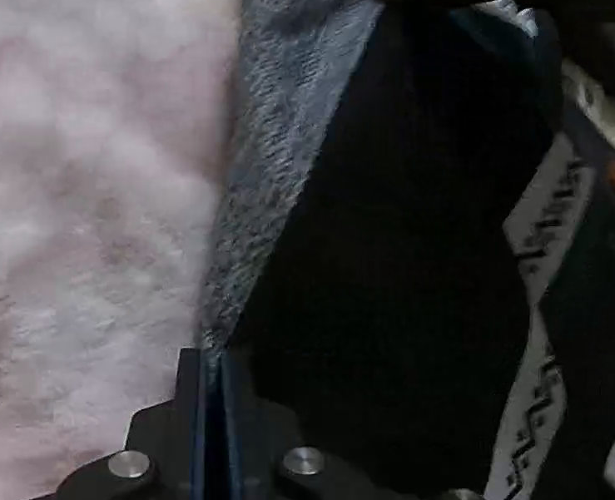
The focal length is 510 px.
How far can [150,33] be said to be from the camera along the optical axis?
12.5cm

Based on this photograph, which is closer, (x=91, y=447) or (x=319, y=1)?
(x=91, y=447)

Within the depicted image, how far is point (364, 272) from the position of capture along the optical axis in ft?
0.428

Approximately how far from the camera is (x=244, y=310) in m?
0.116

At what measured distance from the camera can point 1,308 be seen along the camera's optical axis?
0.316 feet

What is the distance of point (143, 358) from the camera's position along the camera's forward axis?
4.37 inches

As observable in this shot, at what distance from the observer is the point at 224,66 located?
13.5 centimetres

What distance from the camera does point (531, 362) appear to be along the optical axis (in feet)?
0.505

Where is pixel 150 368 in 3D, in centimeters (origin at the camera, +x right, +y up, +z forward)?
(-3.5, -2.7, 11.1)

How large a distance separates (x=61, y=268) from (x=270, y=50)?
8.0cm

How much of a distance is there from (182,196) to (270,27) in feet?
0.186

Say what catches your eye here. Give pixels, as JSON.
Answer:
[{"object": "small dark navy garment", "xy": [403, 246]}]

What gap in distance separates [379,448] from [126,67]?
4.64 inches

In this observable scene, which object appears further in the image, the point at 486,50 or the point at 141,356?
the point at 486,50

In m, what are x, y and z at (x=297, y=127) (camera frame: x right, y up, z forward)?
(-0.002, 0.031, 0.130)

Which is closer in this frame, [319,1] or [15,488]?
[15,488]

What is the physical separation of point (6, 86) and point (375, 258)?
102mm

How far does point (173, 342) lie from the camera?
115mm
